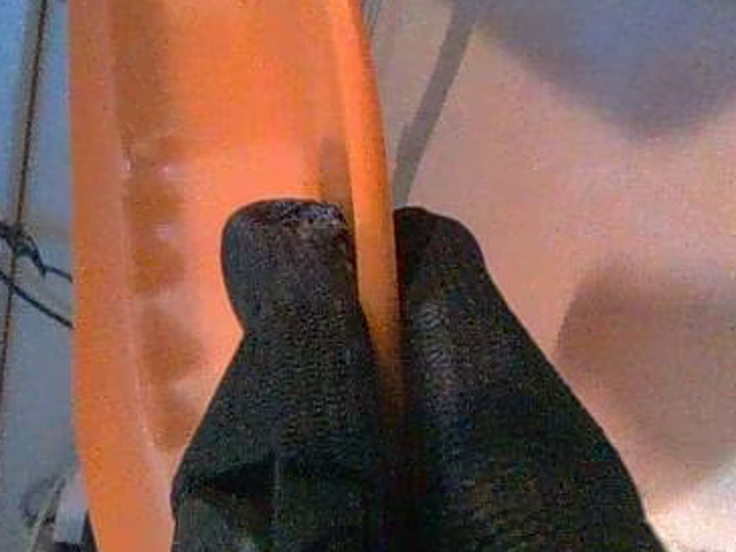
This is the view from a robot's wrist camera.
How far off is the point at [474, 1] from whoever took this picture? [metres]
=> about 0.298 m
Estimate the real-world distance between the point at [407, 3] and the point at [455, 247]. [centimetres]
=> about 34.2 cm
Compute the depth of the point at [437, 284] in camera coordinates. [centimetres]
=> about 7.7 cm
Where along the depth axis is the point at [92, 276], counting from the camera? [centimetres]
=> about 24.2 cm
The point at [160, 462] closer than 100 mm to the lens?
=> no
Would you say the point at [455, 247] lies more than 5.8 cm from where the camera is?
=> yes
